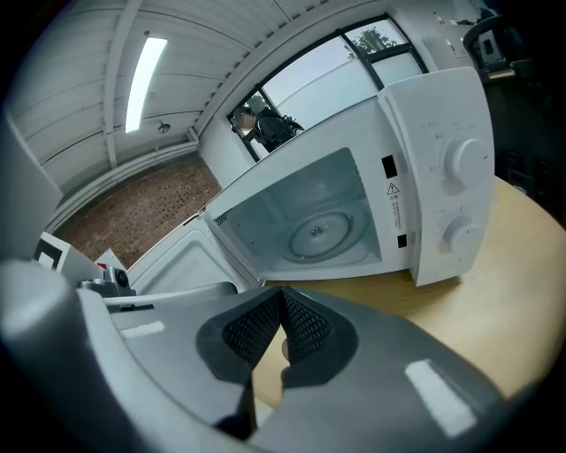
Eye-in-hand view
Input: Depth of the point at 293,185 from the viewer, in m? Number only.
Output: 0.435
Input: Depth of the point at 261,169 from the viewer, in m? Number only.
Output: 0.158
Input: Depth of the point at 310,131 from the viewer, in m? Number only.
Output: 0.114
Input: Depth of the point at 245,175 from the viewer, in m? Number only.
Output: 0.171
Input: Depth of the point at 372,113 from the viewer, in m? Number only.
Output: 0.084
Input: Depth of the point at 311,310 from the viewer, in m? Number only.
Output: 0.071
